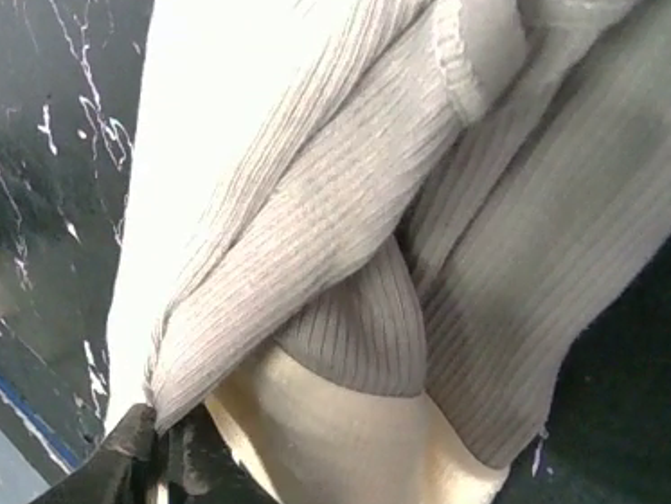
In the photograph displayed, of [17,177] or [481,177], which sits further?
[17,177]

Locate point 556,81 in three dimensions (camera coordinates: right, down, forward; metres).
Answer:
(0.026, -0.021, 0.104)

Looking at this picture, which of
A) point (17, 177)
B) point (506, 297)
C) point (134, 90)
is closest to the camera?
point (506, 297)

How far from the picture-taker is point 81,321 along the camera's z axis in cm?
27.0

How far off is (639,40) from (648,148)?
1.3cm

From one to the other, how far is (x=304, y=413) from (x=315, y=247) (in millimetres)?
31

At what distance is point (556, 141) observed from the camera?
0.364 ft

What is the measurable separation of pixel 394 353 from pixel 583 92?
4.5cm

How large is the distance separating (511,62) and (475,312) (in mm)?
45

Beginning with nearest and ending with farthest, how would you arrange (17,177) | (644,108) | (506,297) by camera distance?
(644,108) < (506,297) < (17,177)

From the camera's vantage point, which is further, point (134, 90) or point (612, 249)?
point (134, 90)

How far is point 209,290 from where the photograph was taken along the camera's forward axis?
11.8 centimetres

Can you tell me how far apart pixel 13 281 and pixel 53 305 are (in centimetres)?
3.1

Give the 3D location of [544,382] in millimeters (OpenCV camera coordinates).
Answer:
(33, 21, 130)

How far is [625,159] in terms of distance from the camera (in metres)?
0.106

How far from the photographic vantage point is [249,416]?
0.129 meters

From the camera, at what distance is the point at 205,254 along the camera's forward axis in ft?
0.380

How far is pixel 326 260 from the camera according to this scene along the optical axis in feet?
0.362

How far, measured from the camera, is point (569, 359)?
0.132m

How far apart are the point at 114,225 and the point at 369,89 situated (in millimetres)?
139

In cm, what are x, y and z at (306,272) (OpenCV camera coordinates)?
(-0.4, 0.3, 11.1)

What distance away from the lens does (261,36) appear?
0.341 ft
